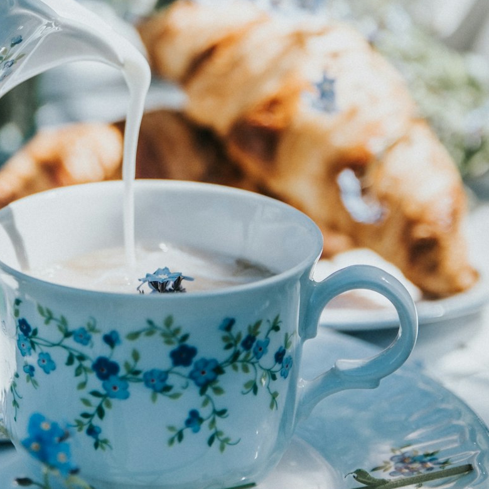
Length of the croissant near (320, 131) (longest side)?
Answer: It measures roughly 5.9 inches.
From where the camera stands, is the croissant near (320, 131) or the teacup near (167, 346) closer?
Answer: That's the teacup.
